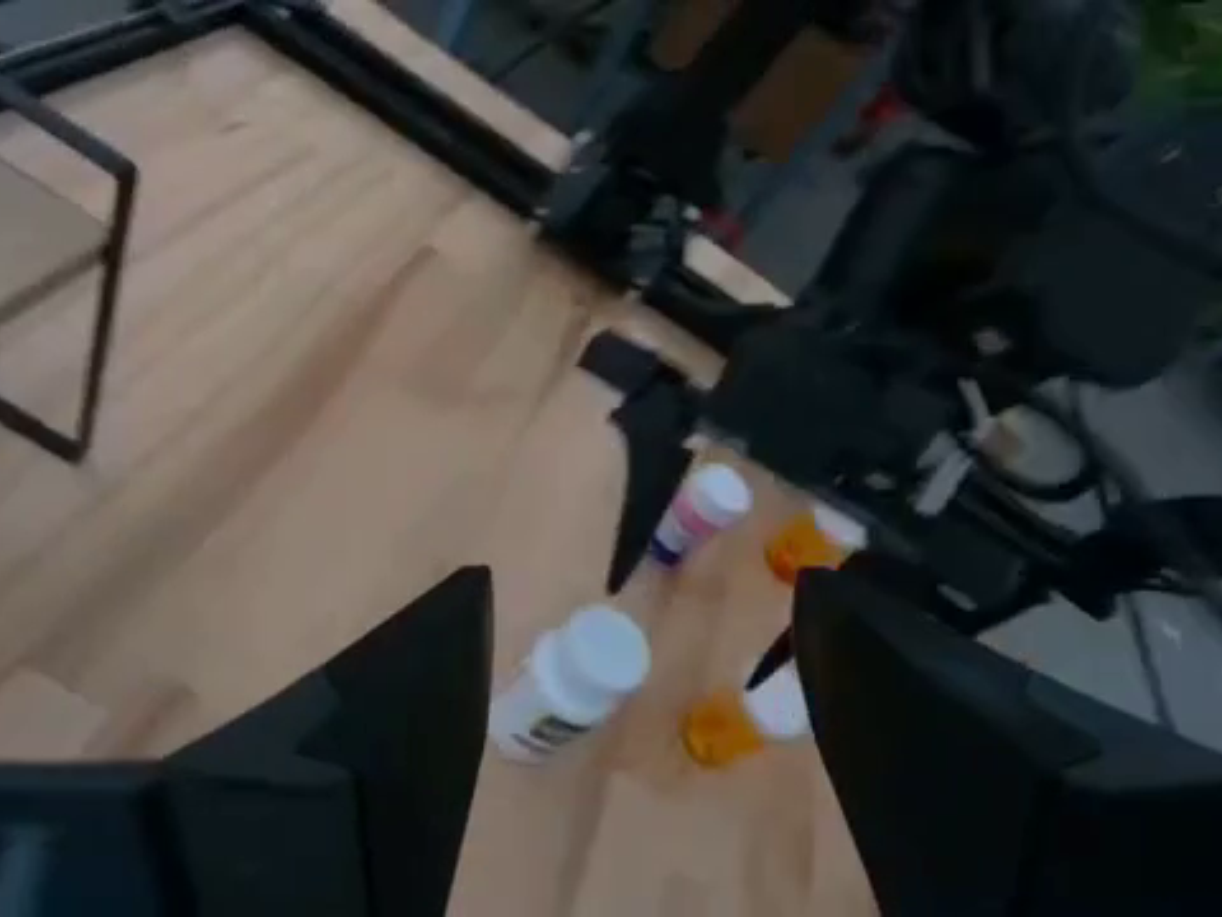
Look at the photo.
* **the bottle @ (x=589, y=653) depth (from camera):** 38 centimetres
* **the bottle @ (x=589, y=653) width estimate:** 5 centimetres
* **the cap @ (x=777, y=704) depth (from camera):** 46 centimetres
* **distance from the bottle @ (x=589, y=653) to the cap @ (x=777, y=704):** 14 centimetres
